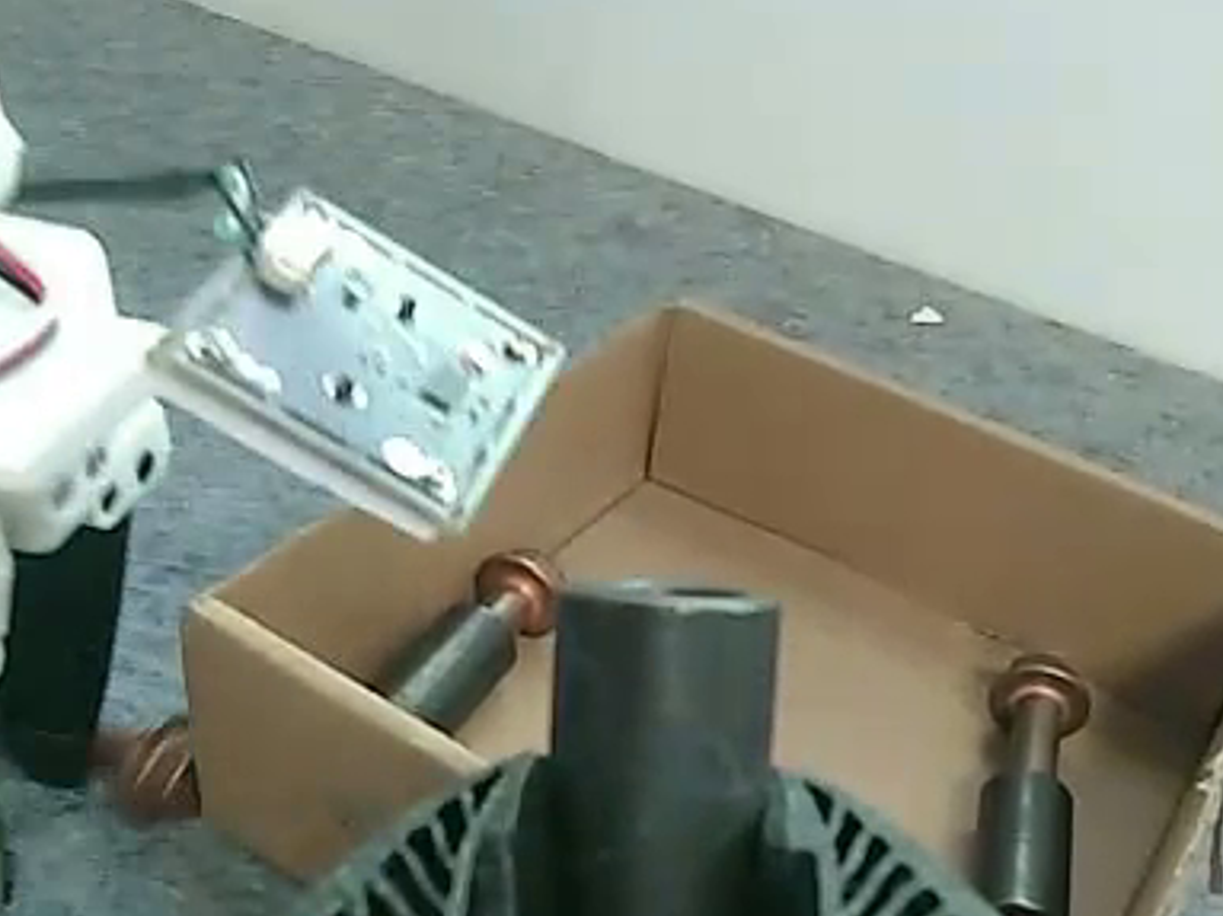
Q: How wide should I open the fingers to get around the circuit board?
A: ~4.0 centimetres.
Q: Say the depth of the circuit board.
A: ~17.1 centimetres.
